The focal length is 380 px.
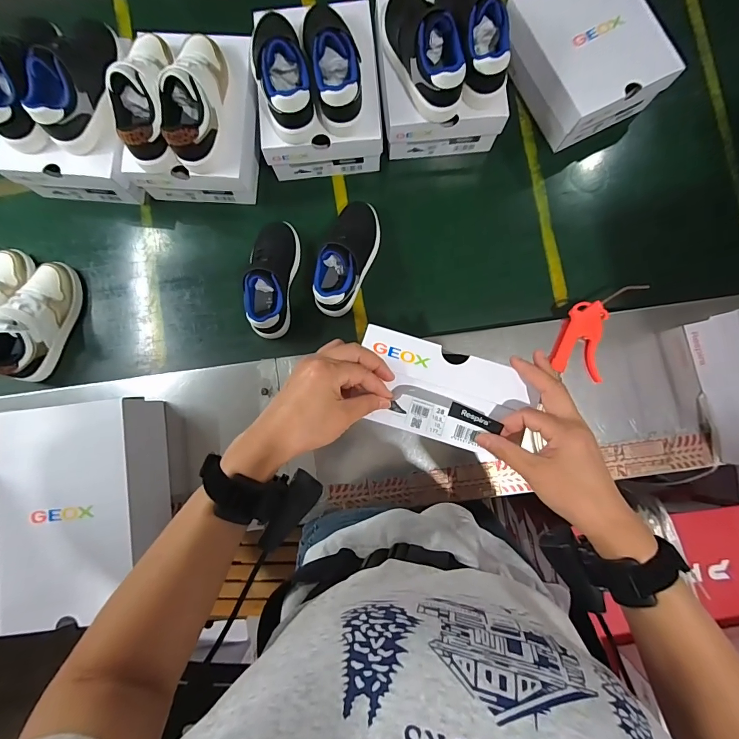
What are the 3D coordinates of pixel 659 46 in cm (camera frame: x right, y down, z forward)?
(45.0, -50.2, 59.4)

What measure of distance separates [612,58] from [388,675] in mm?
837

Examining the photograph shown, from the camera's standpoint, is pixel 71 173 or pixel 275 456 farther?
pixel 71 173

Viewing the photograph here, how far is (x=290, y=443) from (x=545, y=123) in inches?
27.59

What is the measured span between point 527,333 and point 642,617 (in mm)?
431

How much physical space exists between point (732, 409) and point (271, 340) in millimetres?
724

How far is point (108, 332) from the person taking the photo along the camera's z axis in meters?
0.685

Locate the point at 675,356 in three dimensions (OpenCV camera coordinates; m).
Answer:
(0.523, -0.023, 0.654)

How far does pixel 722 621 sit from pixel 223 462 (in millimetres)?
961

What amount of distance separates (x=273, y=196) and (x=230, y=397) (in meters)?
0.372

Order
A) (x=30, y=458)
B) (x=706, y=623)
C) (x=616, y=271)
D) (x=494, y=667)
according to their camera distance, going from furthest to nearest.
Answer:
1. (x=616, y=271)
2. (x=30, y=458)
3. (x=706, y=623)
4. (x=494, y=667)

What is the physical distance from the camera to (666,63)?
594 millimetres

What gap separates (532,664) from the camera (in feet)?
0.568

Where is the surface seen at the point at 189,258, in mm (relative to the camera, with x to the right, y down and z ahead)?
(-318, -195, 673)

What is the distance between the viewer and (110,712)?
243mm

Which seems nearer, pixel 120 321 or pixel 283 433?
pixel 283 433

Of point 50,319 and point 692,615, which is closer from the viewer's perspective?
point 692,615

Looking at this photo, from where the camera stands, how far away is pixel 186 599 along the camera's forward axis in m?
0.300

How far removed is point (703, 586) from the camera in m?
0.723

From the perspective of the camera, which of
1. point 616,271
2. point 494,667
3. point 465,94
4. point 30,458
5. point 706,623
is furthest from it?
point 616,271

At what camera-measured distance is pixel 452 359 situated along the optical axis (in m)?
0.388

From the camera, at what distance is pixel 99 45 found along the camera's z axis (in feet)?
1.926

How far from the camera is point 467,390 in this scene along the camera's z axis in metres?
0.388
